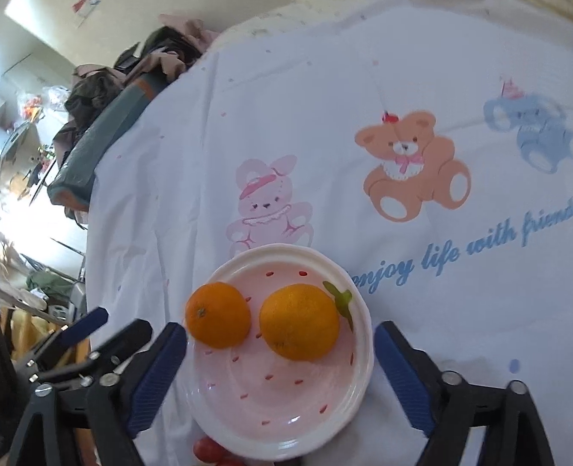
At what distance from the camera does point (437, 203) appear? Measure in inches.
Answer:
7.8 inches
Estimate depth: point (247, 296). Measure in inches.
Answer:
10.3 inches
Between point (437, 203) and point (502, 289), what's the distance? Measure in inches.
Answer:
3.6 inches
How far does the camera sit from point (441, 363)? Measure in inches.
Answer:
5.7 inches
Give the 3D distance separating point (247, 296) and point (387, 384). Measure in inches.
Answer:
6.3 inches
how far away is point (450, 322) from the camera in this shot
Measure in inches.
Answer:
6.1 inches
